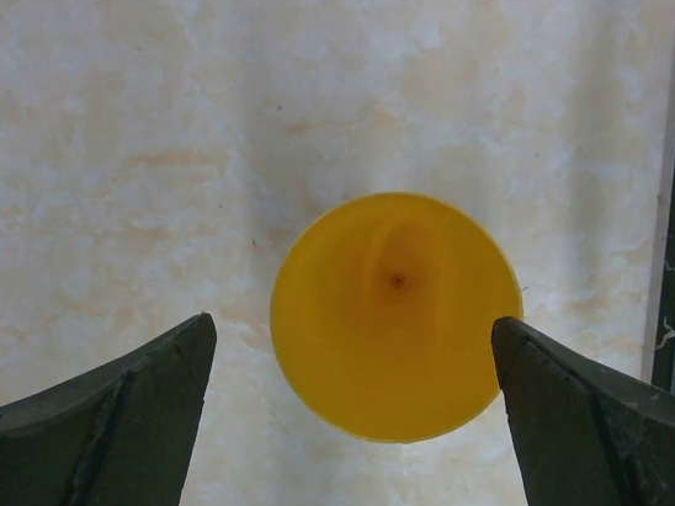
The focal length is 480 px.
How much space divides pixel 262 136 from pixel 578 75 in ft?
0.675

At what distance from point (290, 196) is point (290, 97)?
0.213ft

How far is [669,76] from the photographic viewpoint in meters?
0.293

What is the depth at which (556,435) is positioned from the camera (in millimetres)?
101

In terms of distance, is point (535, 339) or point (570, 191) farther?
point (570, 191)

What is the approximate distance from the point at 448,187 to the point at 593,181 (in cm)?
9.1

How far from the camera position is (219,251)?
0.334 metres

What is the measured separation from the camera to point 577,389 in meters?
0.090

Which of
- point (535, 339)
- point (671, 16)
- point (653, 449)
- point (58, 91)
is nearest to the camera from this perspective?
point (653, 449)

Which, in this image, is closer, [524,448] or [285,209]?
[524,448]

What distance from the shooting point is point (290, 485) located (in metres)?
0.338

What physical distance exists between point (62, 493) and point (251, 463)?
29.1 centimetres

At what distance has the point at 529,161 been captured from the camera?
0.306 meters

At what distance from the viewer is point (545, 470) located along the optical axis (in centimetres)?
10.6

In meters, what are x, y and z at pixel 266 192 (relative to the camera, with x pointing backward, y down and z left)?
(-0.328, -0.041, 0.048)

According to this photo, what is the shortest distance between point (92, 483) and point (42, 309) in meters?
0.322

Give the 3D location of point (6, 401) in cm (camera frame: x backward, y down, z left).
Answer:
(-36.1, 11.2, 24.8)

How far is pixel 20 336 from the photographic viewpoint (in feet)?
1.169

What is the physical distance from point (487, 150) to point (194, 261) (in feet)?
0.690

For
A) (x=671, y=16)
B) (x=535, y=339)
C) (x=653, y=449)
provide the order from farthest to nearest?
(x=671, y=16), (x=535, y=339), (x=653, y=449)

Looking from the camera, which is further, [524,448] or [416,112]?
[416,112]

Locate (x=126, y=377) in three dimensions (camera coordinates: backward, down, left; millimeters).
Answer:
(-96, 25, 42)

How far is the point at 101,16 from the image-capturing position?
1.098 feet
